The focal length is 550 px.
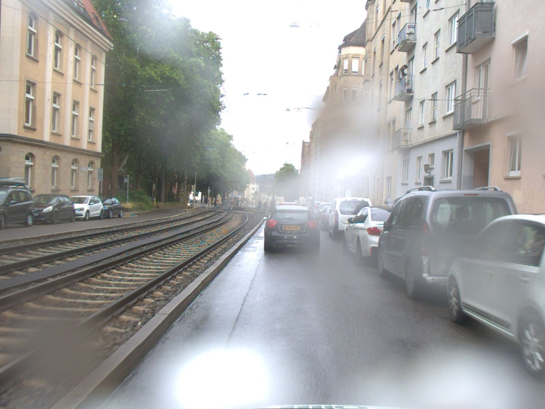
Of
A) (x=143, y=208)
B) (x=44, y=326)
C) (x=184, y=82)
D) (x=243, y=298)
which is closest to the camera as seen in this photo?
(x=44, y=326)

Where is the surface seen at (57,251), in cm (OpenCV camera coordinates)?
(-587, 123, 1531)

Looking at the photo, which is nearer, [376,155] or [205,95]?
[376,155]

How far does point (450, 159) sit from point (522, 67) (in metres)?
6.75

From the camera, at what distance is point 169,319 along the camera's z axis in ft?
21.7

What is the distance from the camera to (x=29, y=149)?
35.2 m

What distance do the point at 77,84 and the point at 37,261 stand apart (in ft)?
111

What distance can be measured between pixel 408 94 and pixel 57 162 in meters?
25.3

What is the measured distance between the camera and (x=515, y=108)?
641 inches

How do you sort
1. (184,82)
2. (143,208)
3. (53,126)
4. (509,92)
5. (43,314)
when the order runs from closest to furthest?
1. (43,314)
2. (509,92)
3. (53,126)
4. (184,82)
5. (143,208)

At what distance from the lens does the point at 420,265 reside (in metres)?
8.66

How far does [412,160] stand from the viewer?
29.7 metres

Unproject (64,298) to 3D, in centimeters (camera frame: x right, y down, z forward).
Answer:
(-321, 138, 866)

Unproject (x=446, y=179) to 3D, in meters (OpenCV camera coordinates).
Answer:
(7.55, -1.05, 23.56)

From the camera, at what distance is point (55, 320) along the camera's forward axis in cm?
723

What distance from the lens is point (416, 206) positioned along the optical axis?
940 centimetres

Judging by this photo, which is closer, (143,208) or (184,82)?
(184,82)

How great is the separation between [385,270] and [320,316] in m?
5.03

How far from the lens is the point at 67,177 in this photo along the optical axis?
41585mm

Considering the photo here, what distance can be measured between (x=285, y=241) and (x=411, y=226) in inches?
308

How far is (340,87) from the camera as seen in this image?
208 feet

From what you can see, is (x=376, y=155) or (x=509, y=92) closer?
(x=509, y=92)

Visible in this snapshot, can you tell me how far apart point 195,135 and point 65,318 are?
53.6 meters
